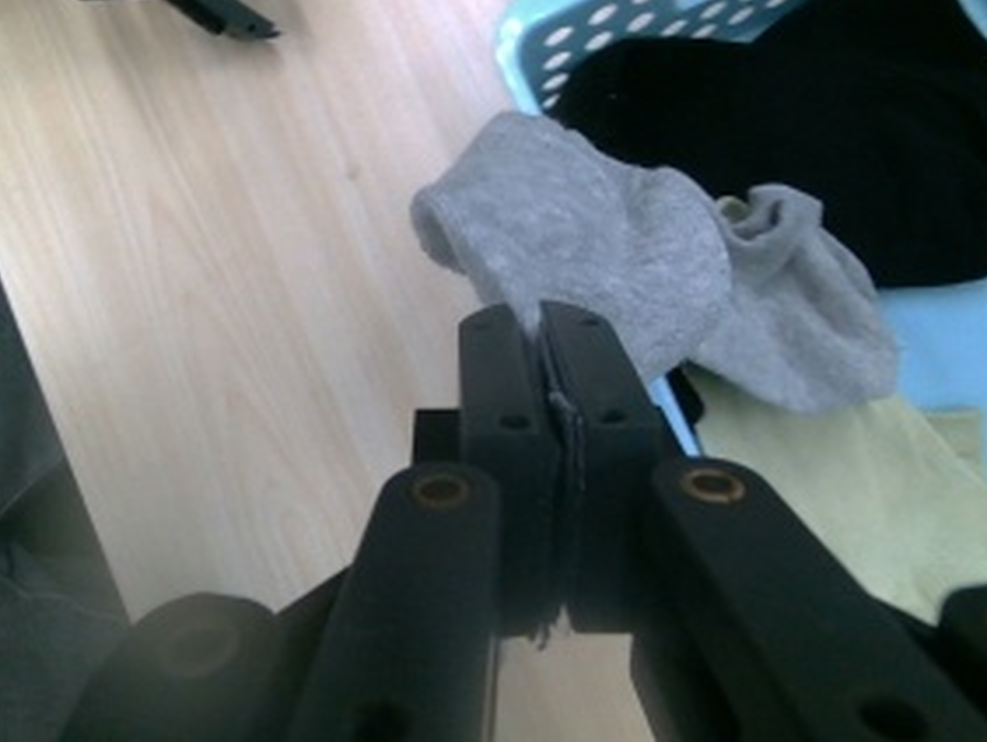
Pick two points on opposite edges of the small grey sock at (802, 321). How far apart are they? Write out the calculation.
Physical size ≈ 6.7 cm
Opposite edges: (788, 409), (822, 205)
Size in pixels = √((822 − 788)² + (409 − 205)²) = 207 px
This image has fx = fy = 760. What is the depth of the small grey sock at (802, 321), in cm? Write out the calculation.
Distance = focal length × physical size ÷ size in pixels = 760 × 6.7 ÷ 207 = 24.6 cm
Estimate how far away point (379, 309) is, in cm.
29.8
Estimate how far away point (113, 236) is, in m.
0.308
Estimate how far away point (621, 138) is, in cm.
27.8
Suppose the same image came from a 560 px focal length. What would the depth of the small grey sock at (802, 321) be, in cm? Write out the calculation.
Distance = focal length × physical size ÷ size in pixels = 560 × 6.7 ÷ 207 = 18.1 cm
